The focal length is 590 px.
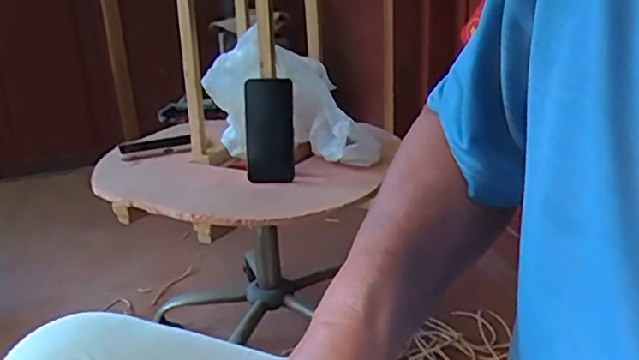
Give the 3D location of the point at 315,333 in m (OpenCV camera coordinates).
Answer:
(-0.002, 0.074, 0.285)

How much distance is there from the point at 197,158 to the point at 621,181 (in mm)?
895

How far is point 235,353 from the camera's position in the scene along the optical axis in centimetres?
43.7

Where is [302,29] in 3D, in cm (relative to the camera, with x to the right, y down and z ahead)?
(-3.1, -27.9, 109.1)

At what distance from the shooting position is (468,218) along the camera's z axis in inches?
14.82

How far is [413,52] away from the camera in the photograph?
156.7 cm

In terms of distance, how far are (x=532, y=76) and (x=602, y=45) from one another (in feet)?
0.192

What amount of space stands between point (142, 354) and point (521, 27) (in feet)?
1.079

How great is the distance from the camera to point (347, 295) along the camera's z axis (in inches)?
11.59

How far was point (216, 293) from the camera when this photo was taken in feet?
3.916

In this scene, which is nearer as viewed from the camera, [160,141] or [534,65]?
[534,65]

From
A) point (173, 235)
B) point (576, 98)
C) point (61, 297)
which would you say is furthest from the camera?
point (173, 235)

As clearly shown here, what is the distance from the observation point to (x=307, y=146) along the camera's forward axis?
1063 millimetres

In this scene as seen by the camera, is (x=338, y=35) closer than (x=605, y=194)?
No

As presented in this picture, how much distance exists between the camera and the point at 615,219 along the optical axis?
0.793ft

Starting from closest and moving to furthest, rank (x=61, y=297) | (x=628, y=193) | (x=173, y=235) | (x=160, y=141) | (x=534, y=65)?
(x=628, y=193), (x=534, y=65), (x=160, y=141), (x=61, y=297), (x=173, y=235)

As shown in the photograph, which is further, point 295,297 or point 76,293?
point 76,293

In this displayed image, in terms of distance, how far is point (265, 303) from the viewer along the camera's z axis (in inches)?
44.92

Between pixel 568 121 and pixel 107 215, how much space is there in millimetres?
1300

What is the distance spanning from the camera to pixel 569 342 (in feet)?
0.850

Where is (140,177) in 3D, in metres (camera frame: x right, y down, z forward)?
(-0.298, -0.004, 0.983)

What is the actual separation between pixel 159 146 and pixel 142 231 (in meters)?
0.460

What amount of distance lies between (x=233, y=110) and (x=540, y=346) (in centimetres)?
79.9
